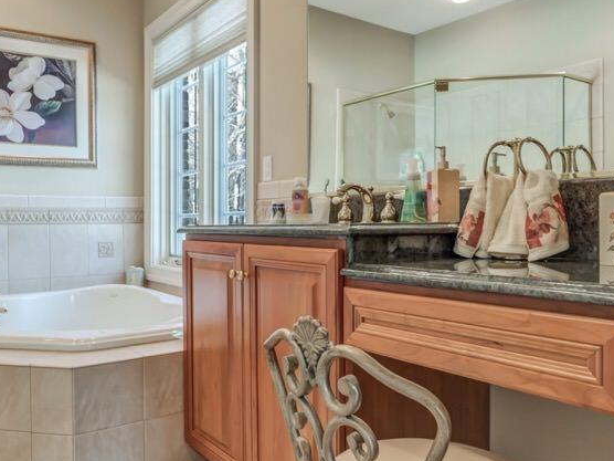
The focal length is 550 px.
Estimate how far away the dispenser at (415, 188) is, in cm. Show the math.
Endpoints: (416, 154), (413, 222)
Actual span: about 20.4 cm
Span in the image = sqrt((416 - 413)^2 + (222 - 154)^2) = 68 px
Depth = focal length * actual span / span in the image = 550 * 20.4 / 68 = 165.0 cm
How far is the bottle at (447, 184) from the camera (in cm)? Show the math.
Endpoints: (445, 146), (443, 223)
Actual span: about 21.3 cm
Span in the image = sqrt((445 - 443)^2 + (223 - 146)^2) = 77 px
Depth = focal length * actual span / span in the image = 550 * 21.3 / 77 = 152.1 cm
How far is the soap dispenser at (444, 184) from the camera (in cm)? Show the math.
Endpoints: (444, 146), (444, 223)
Actual span: about 21.3 cm
Span in the image = 223 - 146 = 77 px
Depth = focal length * actual span / span in the image = 550 * 21.3 / 77 = 152.1 cm
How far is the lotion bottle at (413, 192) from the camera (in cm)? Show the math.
Endpoints: (416, 154), (413, 222)
Actual span: about 20.2 cm
Span in the image = sqrt((416 - 413)^2 + (222 - 154)^2) = 68 px
Depth = focal length * actual span / span in the image = 550 * 20.2 / 68 = 163.4 cm
